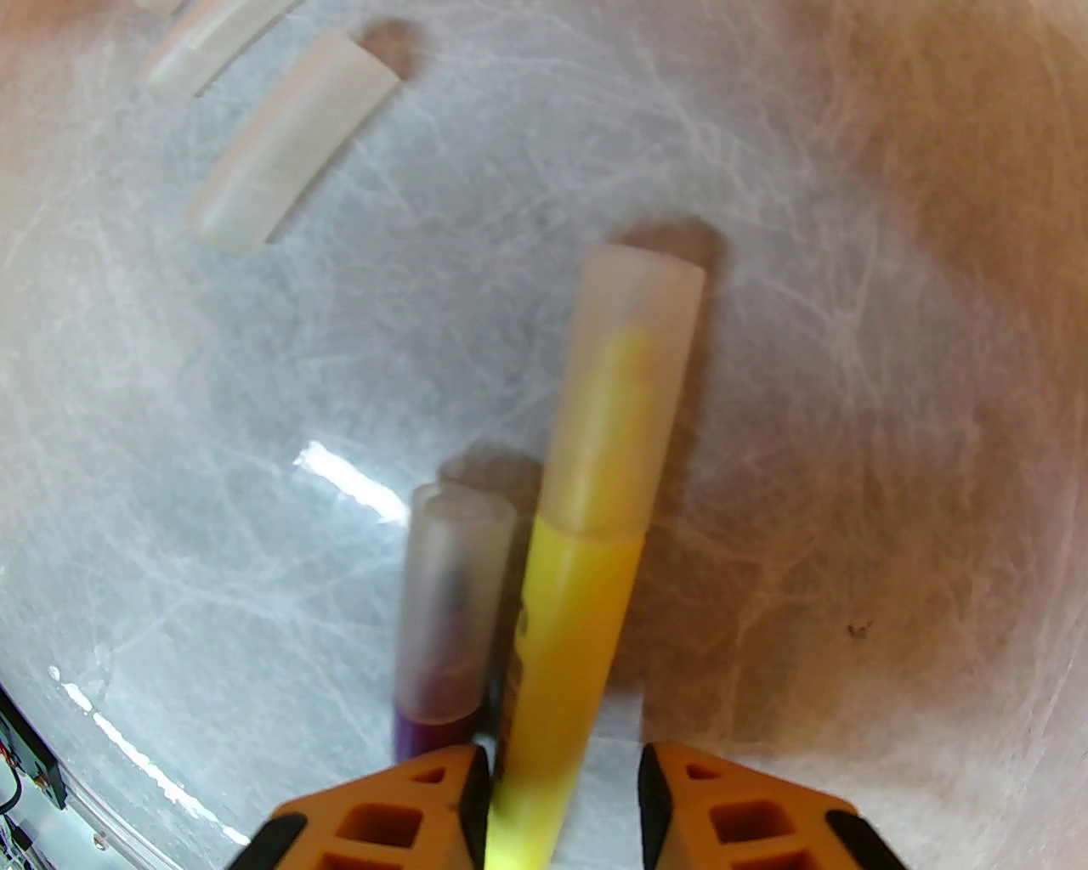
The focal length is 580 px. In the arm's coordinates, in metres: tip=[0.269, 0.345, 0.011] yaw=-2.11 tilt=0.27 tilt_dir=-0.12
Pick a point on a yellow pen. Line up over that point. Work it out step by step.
Yellow pen: pixel (570, 663)
Going straight down, the gripper lands at: (564, 752)
Gap right in the picture ≈ 0.002 m
Gap up in the picture ≈ 0.023 m
Picture right, in the arm's axes = (cos(yaw), sin(yaw)) = (cos(-2.11), sin(-2.11)) = (-0.513, -0.858)
Picture up, in the arm's axes = (-sin(yaw), cos(yaw)) = (0.858, -0.513)
Move = gap right × picture right + gap up × picture up = 0.002 × (-0.513, -0.858) + 0.023 × (0.858, -0.513) = (0.019, -0.014) m
Target = tip + move = (0.269, 0.345) + (0.019, -0.014) = (0.288, 0.331) m
Distance to move = √(0.019² + (-0.014)²) = 0.024 m
Lined up already (within 0.02 m)? 0.024 ≥ 0.02, so no
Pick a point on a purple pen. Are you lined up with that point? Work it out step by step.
Purple pen: pixel (434, 730)
Going straight down, the gripper lands at: (564, 752)
Gap right in the picture ≈ -0.021 m
Gap up in the picture ≈ 0.005 m
Picture right, in the arm's axes = (cos(yaw), sin(yaw)) = (cos(-2.11), sin(-2.11)) = (-0.513, -0.858)
Picture up, in the arm's axes = (-sin(yaw), cos(yaw)) = (0.858, -0.513)
Move = gap right × picture right + gap up × picture up = -0.021 × (-0.513, -0.858) + 0.005 × (0.858, -0.513) = (0.015, 0.015) m
Target = tip + move = (0.269, 0.345) + (0.015, 0.015) = (0.284, 0.360) m
Distance to move = √(0.015² + 0.015²) = 0.021 m
Lined up (within 0.02 m)? 0.021 ≥ 0.02, so no
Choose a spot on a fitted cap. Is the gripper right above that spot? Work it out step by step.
Fitted cap: pixel (620, 392)
Going straight down, the gripper lands at: (564, 752)
Gap right in the picture ≈ 0.008 m
Gap up in the picture ≈ 0.061 m
Picture right, in the arm's axes = (cos(yaw), sin(yaw)) = (cos(-2.11), sin(-2.11)) = (-0.513, -0.858)
Picture up, in the arm's axes = (-sin(yaw), cos(yaw)) = (0.858, -0.513)
Move = gap right × picture right + gap up × picture up = 0.008 × (-0.513, -0.858) + 0.061 × (0.858, -0.513) = (0.048, -0.038) m
Target = tip + move = (0.269, 0.345) + (0.048, -0.038) = (0.317, 0.307) m
Distance to move = √(0.048² + (-0.038)²) = 0.061 m
Lined up (within 0.02 m)? 0.061 ≥ 0.02, so no
